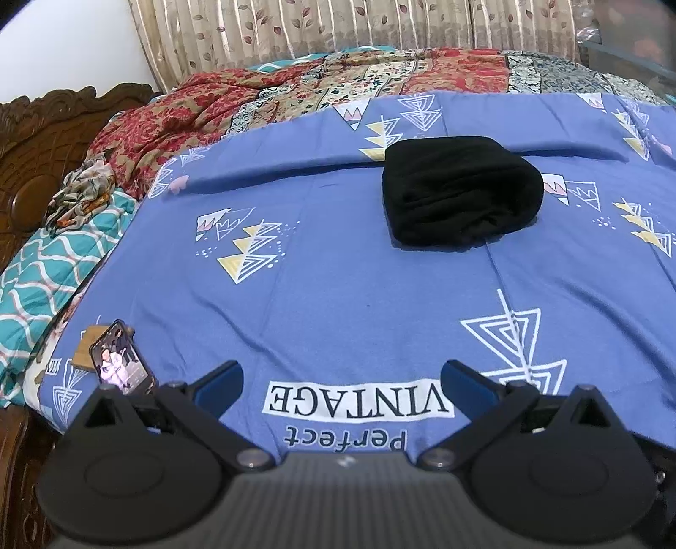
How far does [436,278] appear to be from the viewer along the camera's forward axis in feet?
1.102

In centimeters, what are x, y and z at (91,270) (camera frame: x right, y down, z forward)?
(-57.7, -4.5, 54.0)

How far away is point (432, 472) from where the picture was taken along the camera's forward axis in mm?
55

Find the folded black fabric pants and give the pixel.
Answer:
(460, 190)

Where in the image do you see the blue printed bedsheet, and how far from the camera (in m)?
(338, 270), 0.376 m

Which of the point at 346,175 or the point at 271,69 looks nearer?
the point at 346,175

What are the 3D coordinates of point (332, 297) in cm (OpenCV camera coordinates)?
(-1.5, 0.7, 34.6)

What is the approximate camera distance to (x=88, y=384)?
320 millimetres

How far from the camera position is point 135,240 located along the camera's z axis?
1.868 feet

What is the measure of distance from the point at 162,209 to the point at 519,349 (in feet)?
2.420

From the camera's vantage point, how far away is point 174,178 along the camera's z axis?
66.7 centimetres

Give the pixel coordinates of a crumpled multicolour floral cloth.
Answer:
(80, 194)

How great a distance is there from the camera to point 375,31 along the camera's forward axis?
0.945 meters

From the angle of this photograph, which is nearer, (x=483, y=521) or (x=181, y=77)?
(x=483, y=521)

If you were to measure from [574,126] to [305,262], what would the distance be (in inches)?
23.40

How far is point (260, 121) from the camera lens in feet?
2.198

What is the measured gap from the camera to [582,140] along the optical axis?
435mm

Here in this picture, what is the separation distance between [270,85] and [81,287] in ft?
2.954

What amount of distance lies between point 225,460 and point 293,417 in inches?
8.35

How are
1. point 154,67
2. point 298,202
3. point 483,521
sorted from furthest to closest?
point 154,67, point 298,202, point 483,521
